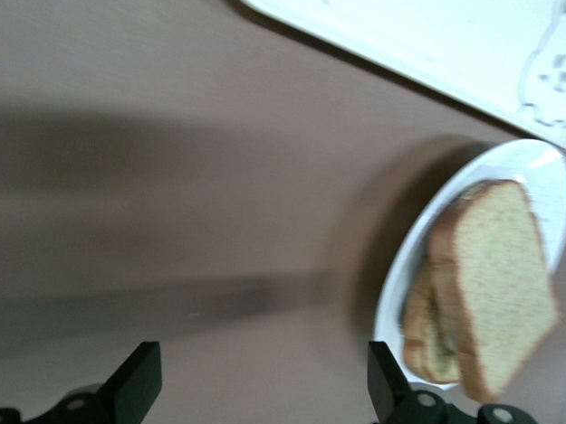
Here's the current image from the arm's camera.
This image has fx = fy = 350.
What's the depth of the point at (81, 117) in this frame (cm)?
14.0 centimeters
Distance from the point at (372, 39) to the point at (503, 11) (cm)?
10.8 centimeters
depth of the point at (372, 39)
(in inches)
7.5 inches
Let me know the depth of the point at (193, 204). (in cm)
17.4 centimeters
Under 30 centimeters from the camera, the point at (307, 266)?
yes
